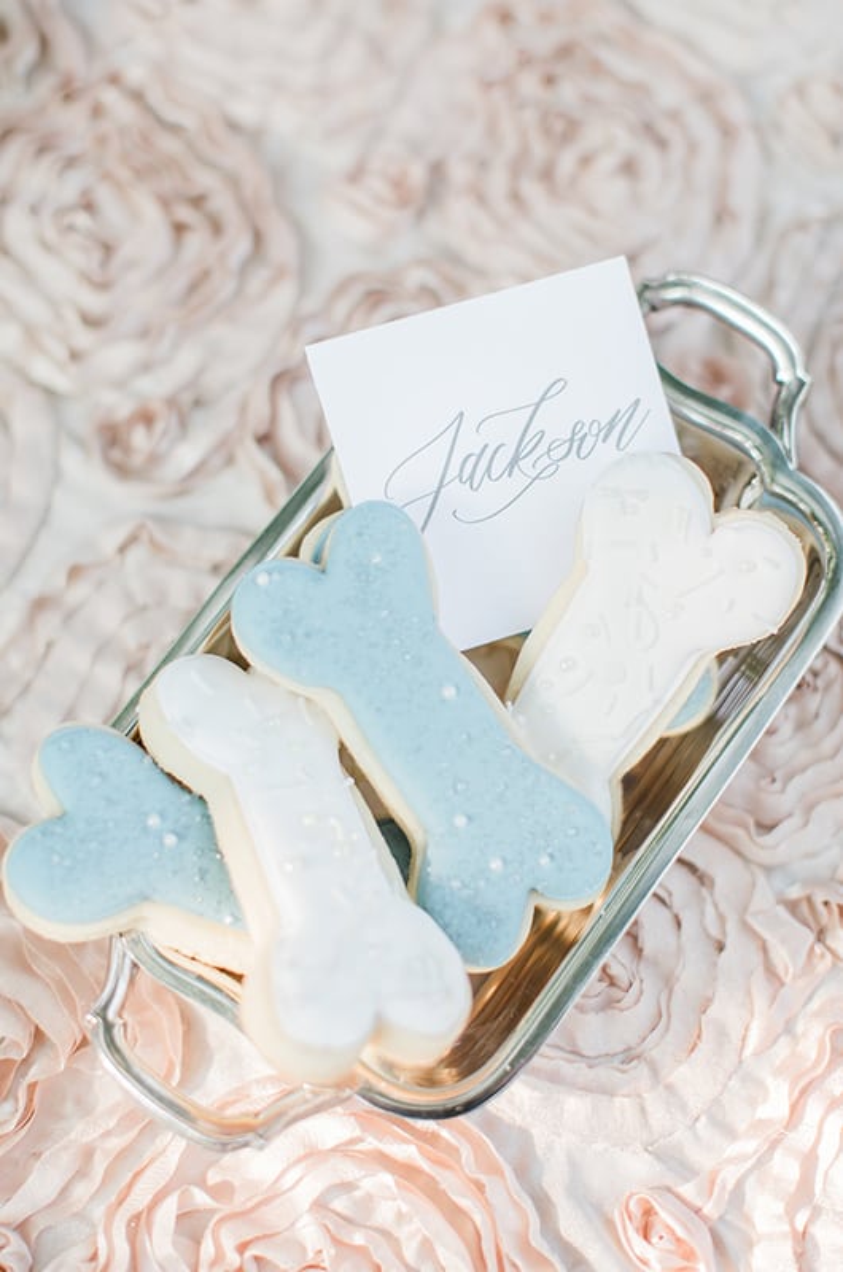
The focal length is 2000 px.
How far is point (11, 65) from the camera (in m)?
0.527
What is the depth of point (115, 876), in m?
0.415
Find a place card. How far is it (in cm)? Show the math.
Pixel: (495, 430)
Edges: (441, 620), (616, 258)
Size in pixels = sqrt((616 - 441)^2 + (620 - 258)^2) = 402 px
Real size: about 9.7 cm
Depth = focal length * real size / size in pixels = 2000 * 9.7 / 402 = 48.3 cm
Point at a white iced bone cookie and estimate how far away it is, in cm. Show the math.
Pixel: (304, 878)
Edges: (196, 655), (406, 1062)
Size in pixels = sqrt((406 - 196)^2 + (1062 - 655)^2) = 458 px
Real size: about 9.4 cm
Depth = focal length * real size / size in pixels = 2000 * 9.4 / 458 = 41.0 cm
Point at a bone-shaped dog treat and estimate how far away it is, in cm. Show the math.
Pixel: (423, 732)
Edges: (306, 563), (557, 907)
Size in pixels = sqrt((557 - 306)^2 + (907 - 563)^2) = 426 px
Real size: about 9.1 cm
Depth = focal length * real size / size in pixels = 2000 * 9.1 / 426 = 42.7 cm
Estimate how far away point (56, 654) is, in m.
0.501
